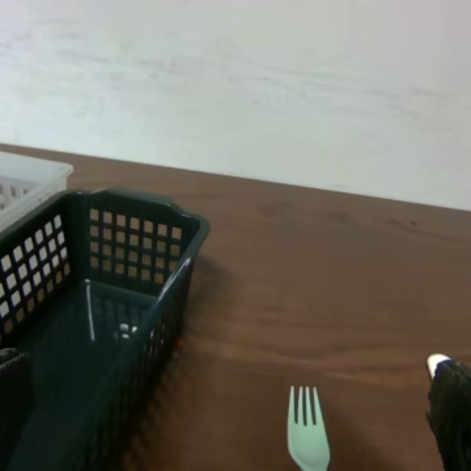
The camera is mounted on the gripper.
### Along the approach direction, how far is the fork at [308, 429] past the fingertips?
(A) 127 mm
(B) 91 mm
A

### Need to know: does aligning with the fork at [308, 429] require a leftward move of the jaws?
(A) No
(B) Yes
A

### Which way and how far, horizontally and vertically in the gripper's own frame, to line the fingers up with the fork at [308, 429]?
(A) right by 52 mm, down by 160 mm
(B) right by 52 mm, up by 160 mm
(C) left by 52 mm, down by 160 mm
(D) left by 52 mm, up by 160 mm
A

